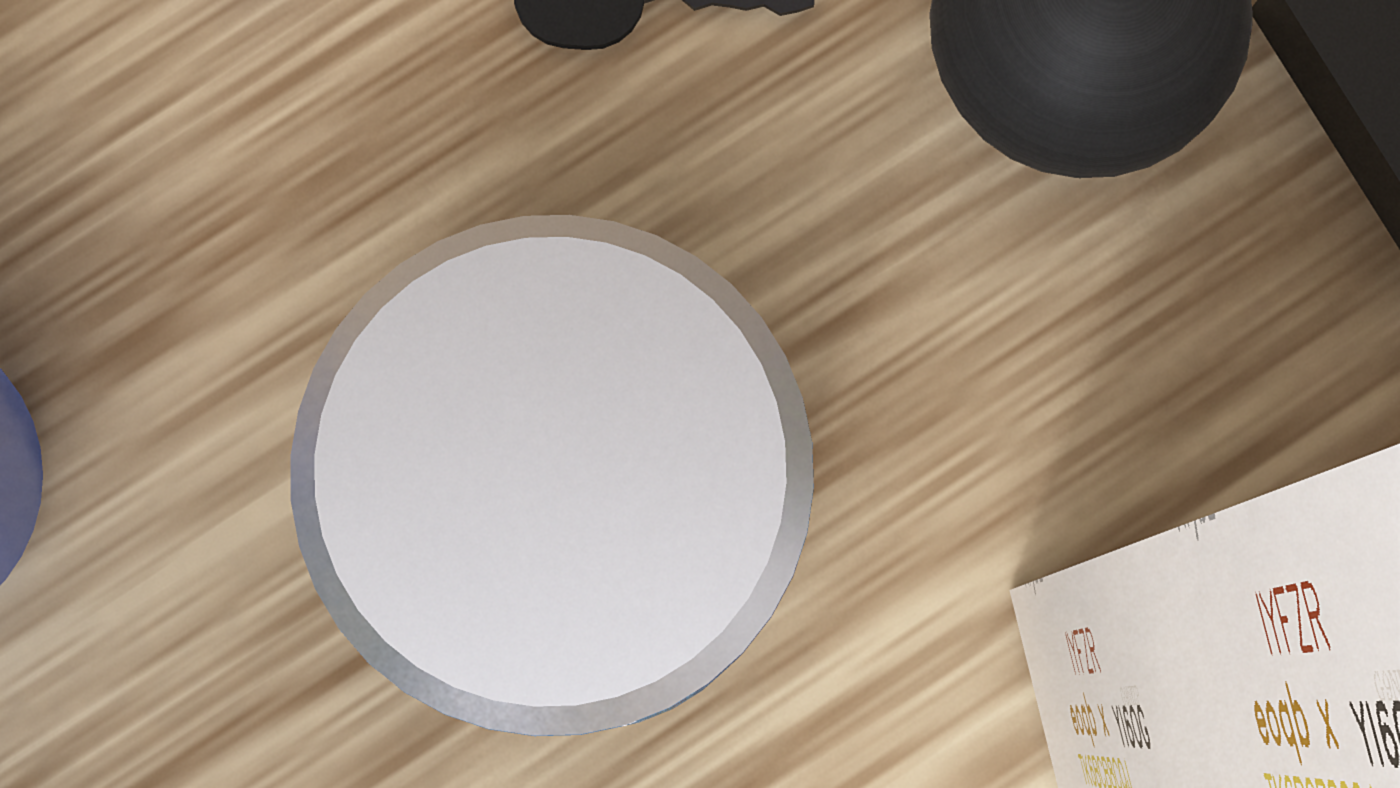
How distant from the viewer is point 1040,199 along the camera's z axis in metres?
0.454

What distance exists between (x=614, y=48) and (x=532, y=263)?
12.7 cm

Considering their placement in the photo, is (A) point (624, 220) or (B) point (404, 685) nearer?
(B) point (404, 685)

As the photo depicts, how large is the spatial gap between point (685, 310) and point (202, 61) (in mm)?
158

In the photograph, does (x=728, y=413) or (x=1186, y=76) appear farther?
(x=1186, y=76)

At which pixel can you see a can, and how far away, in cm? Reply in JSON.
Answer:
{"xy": [552, 475], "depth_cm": 33.6}

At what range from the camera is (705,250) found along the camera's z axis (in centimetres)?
45.2

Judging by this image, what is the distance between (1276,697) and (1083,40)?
0.547 feet

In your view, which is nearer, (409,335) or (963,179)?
(409,335)

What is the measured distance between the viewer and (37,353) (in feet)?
1.471

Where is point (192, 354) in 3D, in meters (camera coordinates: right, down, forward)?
(-0.095, -0.007, 0.448)

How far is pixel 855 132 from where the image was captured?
45.5cm

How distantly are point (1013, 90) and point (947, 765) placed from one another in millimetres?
123

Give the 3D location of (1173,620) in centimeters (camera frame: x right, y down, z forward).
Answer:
(6.1, 2.9, 30.7)

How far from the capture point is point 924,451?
447mm

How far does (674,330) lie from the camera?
0.338m

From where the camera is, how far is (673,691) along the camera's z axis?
1.096 ft

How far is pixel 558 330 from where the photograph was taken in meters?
0.338
